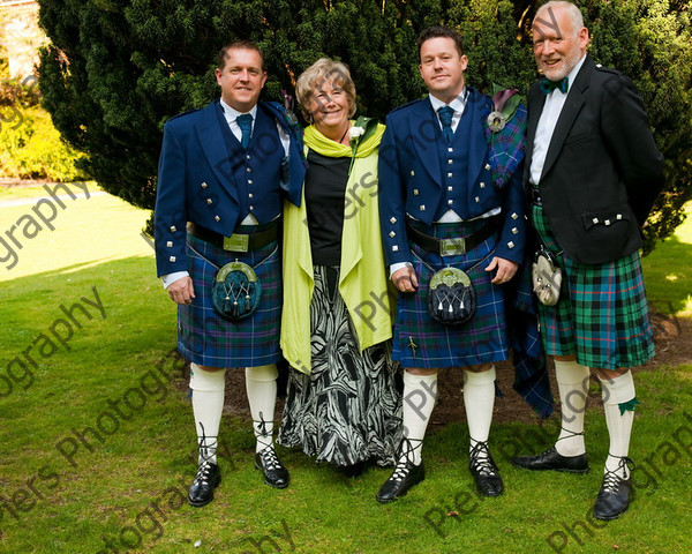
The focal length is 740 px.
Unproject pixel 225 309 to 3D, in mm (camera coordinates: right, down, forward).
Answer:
(-501, 137, 3057)

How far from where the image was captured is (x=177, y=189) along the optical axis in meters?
2.96

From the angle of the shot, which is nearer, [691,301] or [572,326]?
[572,326]

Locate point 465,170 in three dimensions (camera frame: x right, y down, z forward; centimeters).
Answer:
(47, -42, 293)

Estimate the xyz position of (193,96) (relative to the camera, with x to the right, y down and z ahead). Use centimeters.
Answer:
(-70, -83, 338)

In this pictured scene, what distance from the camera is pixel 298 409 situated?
339cm

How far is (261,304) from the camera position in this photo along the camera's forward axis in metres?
3.16

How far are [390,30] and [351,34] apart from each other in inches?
12.0

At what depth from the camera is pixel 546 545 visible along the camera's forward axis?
270cm

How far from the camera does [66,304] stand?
23.0ft

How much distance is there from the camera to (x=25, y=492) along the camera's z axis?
329cm

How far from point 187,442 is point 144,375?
1.29 metres

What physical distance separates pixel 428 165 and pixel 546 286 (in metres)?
0.66

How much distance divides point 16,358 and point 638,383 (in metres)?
4.25

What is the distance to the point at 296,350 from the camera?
3168 millimetres

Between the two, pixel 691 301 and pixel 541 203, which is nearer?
pixel 541 203

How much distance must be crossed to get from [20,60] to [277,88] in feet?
35.5

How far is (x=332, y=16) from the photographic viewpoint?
330 centimetres

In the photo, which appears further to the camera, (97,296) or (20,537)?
(97,296)

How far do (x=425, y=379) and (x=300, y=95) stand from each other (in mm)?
1316

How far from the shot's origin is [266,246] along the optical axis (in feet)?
10.4
